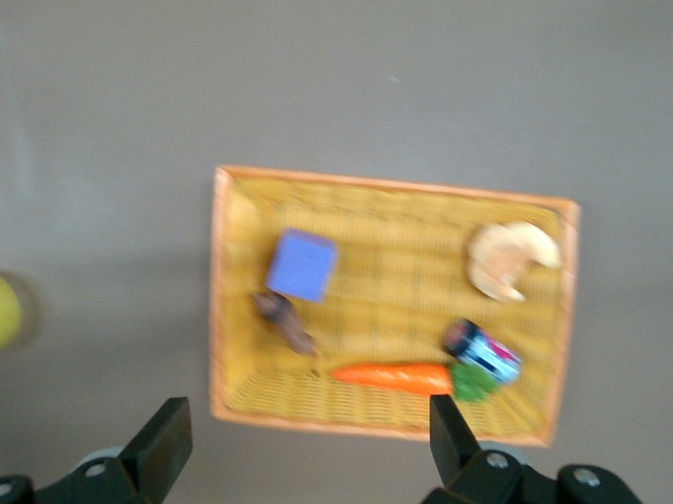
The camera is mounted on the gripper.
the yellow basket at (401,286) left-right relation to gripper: right
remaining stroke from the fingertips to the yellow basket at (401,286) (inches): 13
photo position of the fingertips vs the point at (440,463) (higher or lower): higher
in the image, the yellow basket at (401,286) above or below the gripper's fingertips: above
